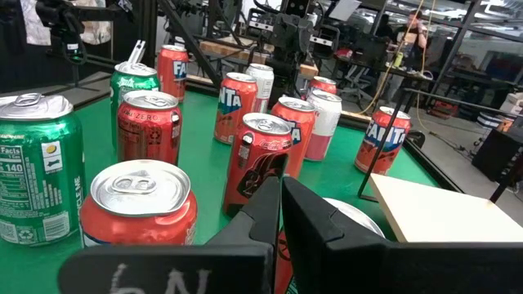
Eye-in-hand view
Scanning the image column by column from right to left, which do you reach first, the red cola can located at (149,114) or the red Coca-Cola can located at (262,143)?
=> the red Coca-Cola can
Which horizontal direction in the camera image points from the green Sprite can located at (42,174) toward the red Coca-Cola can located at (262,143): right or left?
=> right
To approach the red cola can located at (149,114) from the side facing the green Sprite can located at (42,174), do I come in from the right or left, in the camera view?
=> left
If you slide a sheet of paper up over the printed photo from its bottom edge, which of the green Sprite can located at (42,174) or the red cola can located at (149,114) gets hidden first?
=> the green Sprite can
